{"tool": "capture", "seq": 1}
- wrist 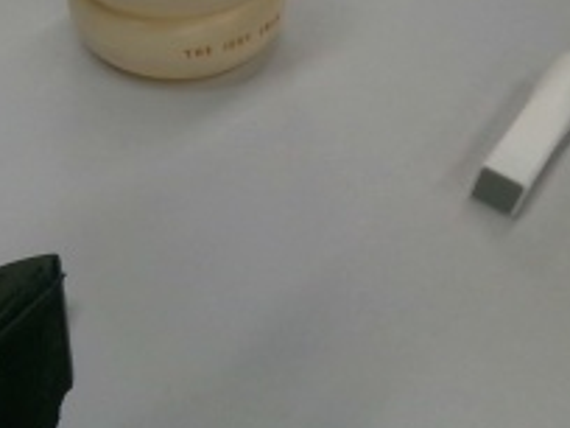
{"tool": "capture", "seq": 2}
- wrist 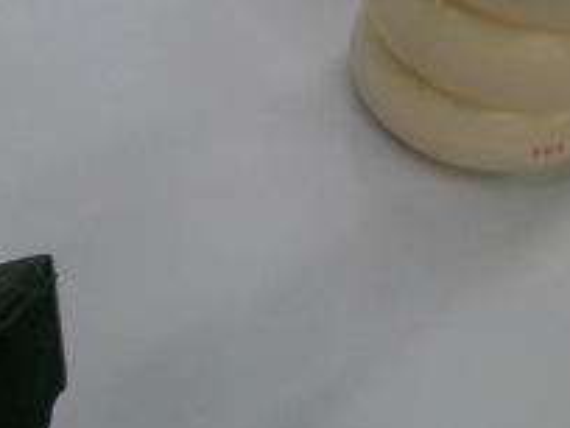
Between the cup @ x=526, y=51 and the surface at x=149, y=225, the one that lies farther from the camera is the surface at x=149, y=225.
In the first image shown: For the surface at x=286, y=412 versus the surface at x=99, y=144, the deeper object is the surface at x=99, y=144.
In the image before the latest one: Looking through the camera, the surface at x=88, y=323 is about 204 mm away.
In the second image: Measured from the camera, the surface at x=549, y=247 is 213 mm away.
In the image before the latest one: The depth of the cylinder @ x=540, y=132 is 248 mm.
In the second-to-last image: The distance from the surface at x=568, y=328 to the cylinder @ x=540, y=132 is 81 mm.
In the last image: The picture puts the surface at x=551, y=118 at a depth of 197 mm.
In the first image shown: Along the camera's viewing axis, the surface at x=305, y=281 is 221 mm out.
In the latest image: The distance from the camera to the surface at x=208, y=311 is 194 mm.
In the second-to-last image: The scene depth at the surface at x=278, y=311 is 212 mm.
